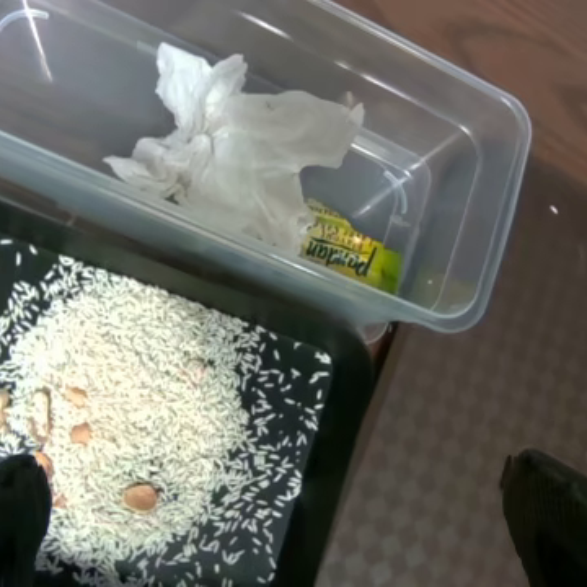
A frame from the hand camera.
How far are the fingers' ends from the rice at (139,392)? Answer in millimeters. 227 mm
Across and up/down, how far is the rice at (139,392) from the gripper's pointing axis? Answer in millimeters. left: 76 mm, down: 114 mm
